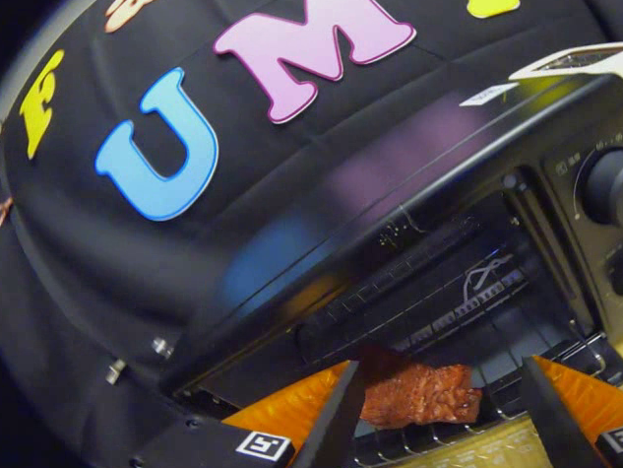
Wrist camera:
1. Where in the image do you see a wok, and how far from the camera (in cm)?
not in frame
2. Which of the spot at pixel column 618, row 199 or the spot at pixel column 255, row 88 is the shorter distance from the camera?
the spot at pixel column 618, row 199
3. Judging from the image, how far is the spot at pixel column 364, row 247 from the spot at pixel column 615, row 210? A rough figure will do.
10 cm
